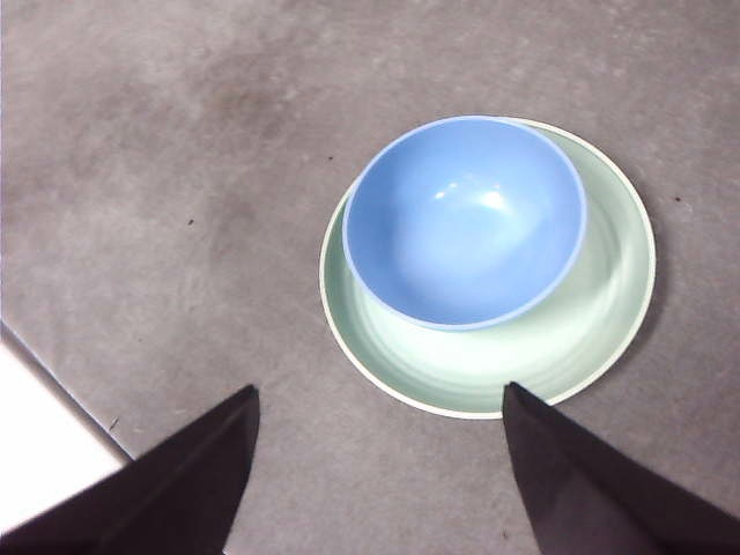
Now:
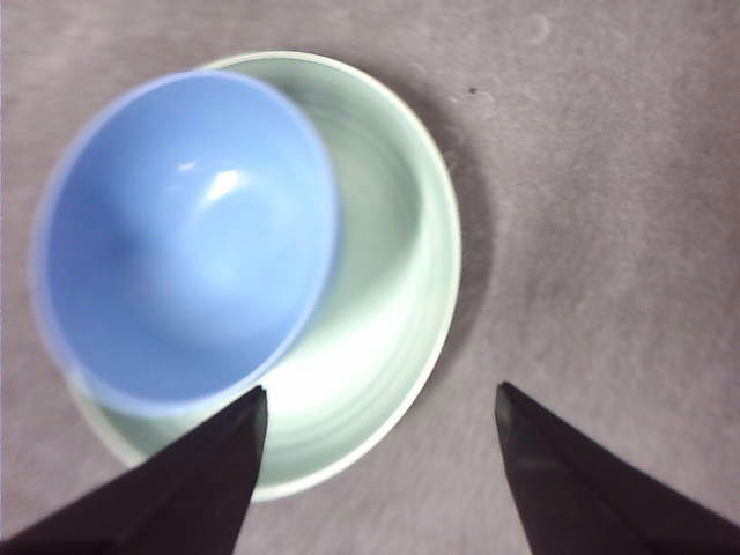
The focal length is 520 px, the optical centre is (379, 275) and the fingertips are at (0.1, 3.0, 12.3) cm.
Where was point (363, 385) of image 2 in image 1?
[530, 372]
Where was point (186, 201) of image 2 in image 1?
[448, 201]
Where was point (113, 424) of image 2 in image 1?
[331, 306]
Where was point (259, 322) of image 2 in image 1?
[467, 300]
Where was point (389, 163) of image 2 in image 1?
[598, 223]
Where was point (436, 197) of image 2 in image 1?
[636, 258]
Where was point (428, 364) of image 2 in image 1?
[594, 373]
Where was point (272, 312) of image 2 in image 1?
[478, 297]
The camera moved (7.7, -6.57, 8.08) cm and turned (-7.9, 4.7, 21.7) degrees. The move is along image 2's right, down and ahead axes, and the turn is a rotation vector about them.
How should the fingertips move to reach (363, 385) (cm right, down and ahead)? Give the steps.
Match in image 1: (530, 372)
Lens distortion: small
Without the rotation = (530, 372) rotated by (7.9, -4.7, -21.7) degrees = (496, 247)
Parallax in y = 247 - 385 = -138 px
Pixels from centre = 247 - 275 = -28 px
Depth = (focal length * move down - pixels from centre * move ahead) / parallax = (520 * (-6.57) - (-28) * 8.08) / (-138) = (-3416.4 - (-226.24)) / (-138) = -3190.16 / (-138) = 23.1 cm
Right of the camera = (x - centre x) * depth / focal length = (363 - 379) * 23.1 / 520 = -0.7 cm
Down from the camera = (y - centre y) * depth / focal length = (385 - 275) * 23.1 / 520 = 4.9 cm
From the fingertips = (right, down, depth) - fingertips = (-0.7, 4.9, 23.1) - (0.1, 3.0, 12.3) = (-0.8, 1.9, 10.8) cm
Between the fingers? no
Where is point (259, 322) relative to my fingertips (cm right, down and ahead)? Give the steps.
Match in image 1: (467, 300)
Lens distortion: small
Without the rotation = (467, 300) rotated by (7.9, -4.7, -21.7) degrees = (415, 204)
Parallax in x = 415 - 259 = 156 px
Pixels from centre = 415 - 379 = 36 px
Depth = (focal length * move right - pixels from centre * move ahead) / parallax = (520 * 7.7 - 36 * 8.08) / 156 = (4004 - 290.88) / 156 = 3713.12 / 156 = 23.8 cm
Right of the camera = (x - centre x) * depth / focal length = (259 - 379) * 23.8 / 520 = -5.5 cm
Down from the camera = (y - centre y) * depth / focal length = (322 - 275) * 23.8 / 520 = 2.2 cm
From the fingertips = (right, down, depth) - fingertips = (-5.5, 2.2, 23.8) - (0.1, 3.0, 12.3) = (-5.6, -0.8, 11.5) cm
Between the fingers? no
